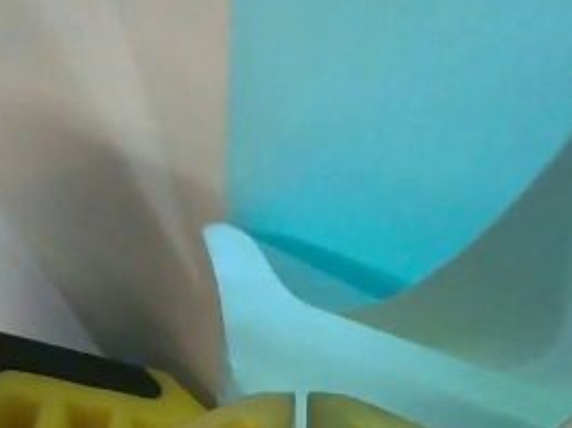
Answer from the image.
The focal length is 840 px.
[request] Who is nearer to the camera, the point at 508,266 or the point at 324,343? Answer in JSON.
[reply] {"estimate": "point at 508,266"}
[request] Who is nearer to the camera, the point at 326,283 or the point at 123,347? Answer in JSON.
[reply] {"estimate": "point at 326,283"}
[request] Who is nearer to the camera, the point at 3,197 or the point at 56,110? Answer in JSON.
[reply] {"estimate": "point at 56,110"}
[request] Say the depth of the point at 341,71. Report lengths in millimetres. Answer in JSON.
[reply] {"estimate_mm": 105}
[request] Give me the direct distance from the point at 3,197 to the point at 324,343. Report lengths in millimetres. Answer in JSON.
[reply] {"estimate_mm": 104}
